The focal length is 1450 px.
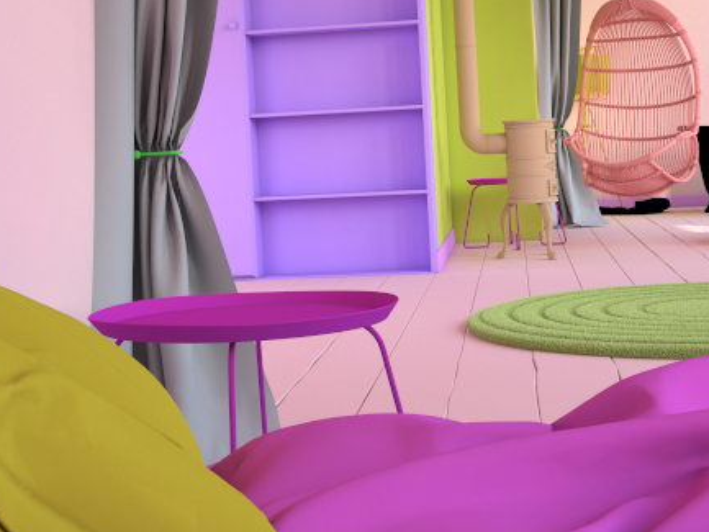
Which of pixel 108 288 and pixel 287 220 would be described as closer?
pixel 108 288

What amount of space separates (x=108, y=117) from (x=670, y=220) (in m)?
8.73

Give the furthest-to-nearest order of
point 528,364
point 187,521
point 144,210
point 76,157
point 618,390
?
point 528,364 > point 144,210 > point 76,157 > point 618,390 > point 187,521

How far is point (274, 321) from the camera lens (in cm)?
277

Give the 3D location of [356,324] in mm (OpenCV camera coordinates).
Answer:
(2, 104, 2619)

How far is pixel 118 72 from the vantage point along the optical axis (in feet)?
11.3

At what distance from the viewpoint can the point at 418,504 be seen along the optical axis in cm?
145

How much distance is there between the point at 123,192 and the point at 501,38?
698 centimetres

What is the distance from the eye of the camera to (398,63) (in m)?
8.24

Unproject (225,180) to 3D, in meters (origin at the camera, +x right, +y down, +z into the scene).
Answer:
(-0.73, -0.48, 8.15)

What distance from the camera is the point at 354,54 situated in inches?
325

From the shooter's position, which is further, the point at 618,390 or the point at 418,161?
the point at 418,161

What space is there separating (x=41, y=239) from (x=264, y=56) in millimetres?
5433

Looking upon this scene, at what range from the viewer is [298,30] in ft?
26.4

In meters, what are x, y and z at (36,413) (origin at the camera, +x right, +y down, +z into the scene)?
(-0.26, 0.12, 1.19)

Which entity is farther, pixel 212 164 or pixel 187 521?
pixel 212 164

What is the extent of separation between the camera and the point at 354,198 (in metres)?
8.34

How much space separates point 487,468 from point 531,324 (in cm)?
397

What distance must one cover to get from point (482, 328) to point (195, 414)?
2.23 metres

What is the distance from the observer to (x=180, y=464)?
1281mm

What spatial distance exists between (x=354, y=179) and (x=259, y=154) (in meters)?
0.57

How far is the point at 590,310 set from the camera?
18.7ft

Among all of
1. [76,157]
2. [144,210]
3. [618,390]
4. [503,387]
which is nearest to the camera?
[618,390]
